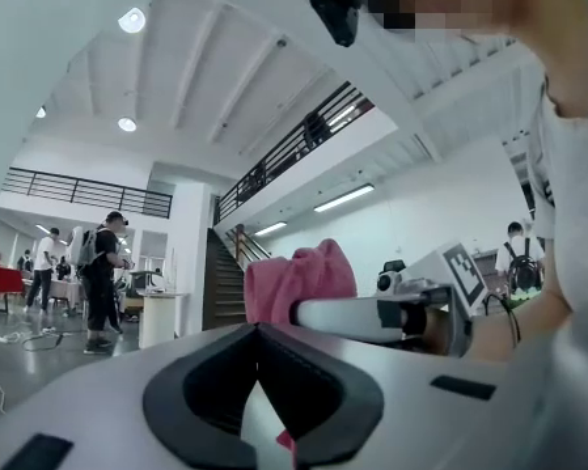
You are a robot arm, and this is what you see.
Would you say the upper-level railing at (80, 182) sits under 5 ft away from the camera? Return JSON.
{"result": false}

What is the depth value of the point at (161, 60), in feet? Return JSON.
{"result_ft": 10.3}

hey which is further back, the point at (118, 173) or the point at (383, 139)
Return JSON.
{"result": "point at (118, 173)"}

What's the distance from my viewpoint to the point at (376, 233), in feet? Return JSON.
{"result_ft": 11.0}

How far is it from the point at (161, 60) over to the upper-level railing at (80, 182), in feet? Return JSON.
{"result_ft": 13.2}

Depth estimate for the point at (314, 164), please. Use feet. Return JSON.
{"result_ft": 9.2}

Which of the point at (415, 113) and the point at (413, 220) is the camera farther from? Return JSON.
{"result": "point at (413, 220)"}

